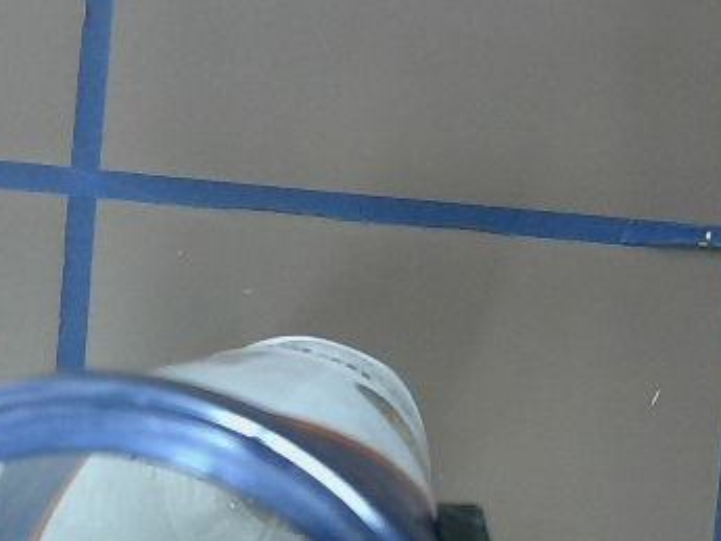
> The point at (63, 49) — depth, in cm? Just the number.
34.4
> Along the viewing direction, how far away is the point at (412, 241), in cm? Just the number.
35.0
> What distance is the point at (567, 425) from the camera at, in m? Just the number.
0.351
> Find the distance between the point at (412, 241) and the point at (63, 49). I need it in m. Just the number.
0.139
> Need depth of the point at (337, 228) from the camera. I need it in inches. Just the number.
13.7
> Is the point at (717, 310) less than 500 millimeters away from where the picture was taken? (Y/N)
Y
